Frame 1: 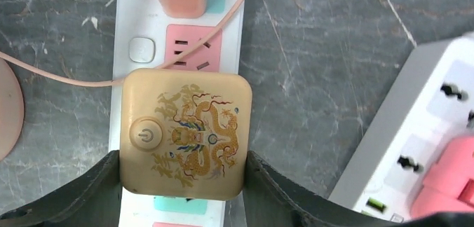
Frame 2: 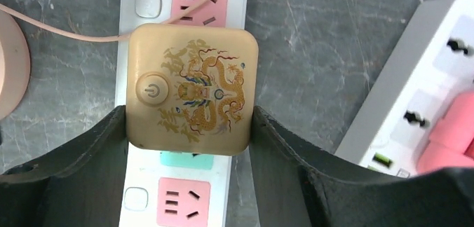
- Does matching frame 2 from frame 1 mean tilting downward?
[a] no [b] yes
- b
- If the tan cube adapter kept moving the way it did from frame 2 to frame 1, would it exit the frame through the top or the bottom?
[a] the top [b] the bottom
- b
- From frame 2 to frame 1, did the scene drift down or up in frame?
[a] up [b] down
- b
